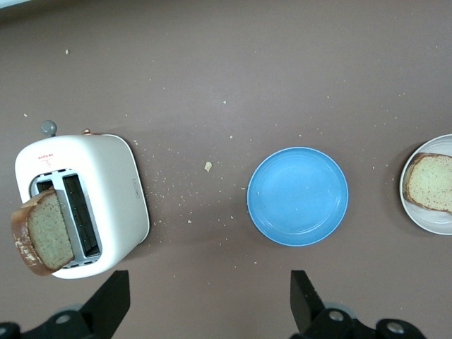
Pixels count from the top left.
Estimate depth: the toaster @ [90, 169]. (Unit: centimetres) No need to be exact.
approximately 40 centimetres
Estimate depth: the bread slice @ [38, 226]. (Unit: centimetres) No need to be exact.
approximately 36 centimetres
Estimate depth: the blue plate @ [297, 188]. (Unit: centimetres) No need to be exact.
approximately 55 centimetres
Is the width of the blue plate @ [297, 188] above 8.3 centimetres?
yep
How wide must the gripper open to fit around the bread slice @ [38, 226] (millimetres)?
approximately 72 millimetres
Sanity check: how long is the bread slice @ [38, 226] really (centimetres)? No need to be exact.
approximately 10 centimetres
